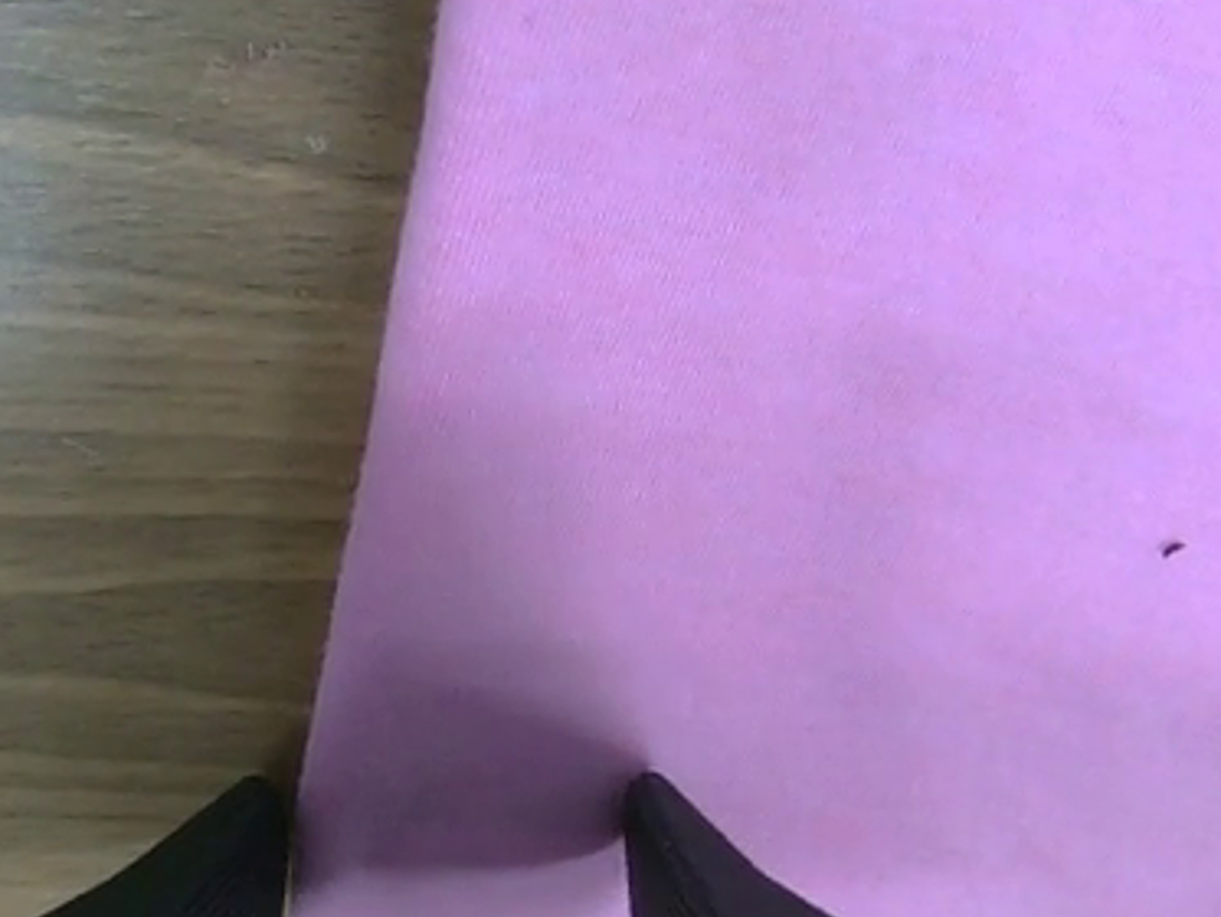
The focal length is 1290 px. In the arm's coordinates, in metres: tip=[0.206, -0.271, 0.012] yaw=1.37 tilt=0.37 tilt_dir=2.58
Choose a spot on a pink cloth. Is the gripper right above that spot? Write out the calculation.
Pink cloth: at (960, 411)
Where the gripper would land: (446, 772)
Gap right in the image ≈ 0.056 m
Gap up in the image ≈ 0.042 m
Image right, in the arm's axes = (cos(yaw), sin(yaw)) = (cos(1.37), sin(1.37)) = (0.199, 0.980)
Image up, in the arm's axes = (-sin(yaw), cos(yaw)) = (-0.980, 0.199)
Move = gap right × image right + gap up × image up = 0.056 × (0.199, 0.980) + 0.042 × (-0.980, 0.199) = (-0.030, 0.063) m
Goal = tip + move = (0.206, -0.271) + (-0.030, 0.063) = (0.176, -0.208) m
Distance to move = √((-0.030)² + 0.063²) = 0.070 m
Lined up (within 0.02 m)? 0.070 ≥ 0.02, so no
